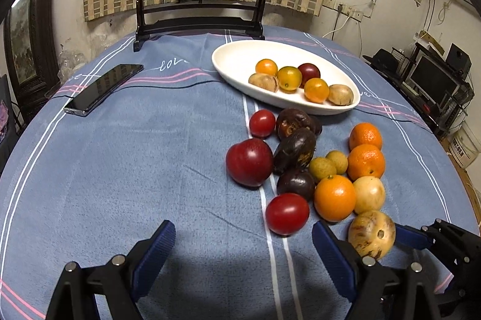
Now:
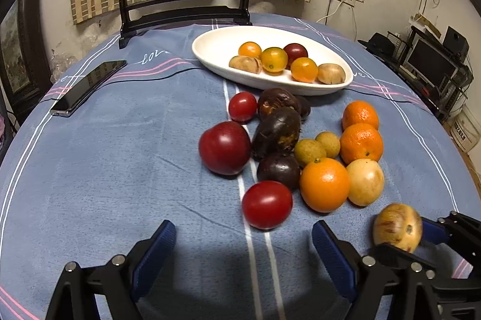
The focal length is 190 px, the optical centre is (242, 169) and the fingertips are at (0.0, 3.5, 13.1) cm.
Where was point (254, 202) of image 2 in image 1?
[277, 211]
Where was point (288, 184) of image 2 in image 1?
[305, 196]
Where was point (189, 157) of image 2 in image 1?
[214, 168]
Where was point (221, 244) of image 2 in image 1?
[246, 248]
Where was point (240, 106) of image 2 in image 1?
[261, 123]
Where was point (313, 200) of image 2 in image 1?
[325, 211]
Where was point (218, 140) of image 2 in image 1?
[246, 155]
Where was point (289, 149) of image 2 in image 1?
[305, 165]
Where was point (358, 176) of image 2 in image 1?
[363, 191]
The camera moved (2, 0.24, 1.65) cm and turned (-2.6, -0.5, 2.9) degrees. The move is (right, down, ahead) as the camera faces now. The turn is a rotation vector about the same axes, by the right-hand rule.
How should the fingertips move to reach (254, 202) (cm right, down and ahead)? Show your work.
Match in image 1: (277, 211)
Lens distortion: too large to triangulate
Estimated depth ≈ 10.8 cm
Right of the camera = (x - centre x) × depth / focal length = (254 - 242) × 10.8 / 190 = 0.7 cm
Down from the camera = (y - centre y) × depth / focal length = (202 - 169) × 10.8 / 190 = 1.9 cm
From the fingertips = (right, down, depth) - fingertips = (0.7, 1.9, 10.8) - (0.0, 3.5, 13.1) = (0.7, -1.6, -2.3) cm
Between the fingers? no
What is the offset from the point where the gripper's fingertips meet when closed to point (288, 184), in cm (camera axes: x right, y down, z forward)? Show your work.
Match in image 1: (305, 196)
Lens distortion: too large to triangulate
Estimated depth ≈ 12.5 cm
Right of the camera = (x - centre x) × depth / focal length = (288 - 242) × 12.5 / 190 = 3.0 cm
Down from the camera = (y - centre y) × depth / focal length = (184 - 169) × 12.5 / 190 = 1.0 cm
From the fingertips = (right, down, depth) - fingertips = (3.0, 1.0, 12.5) - (0.0, 3.5, 13.1) = (3.0, -2.5, -0.6) cm
Between the fingers? no
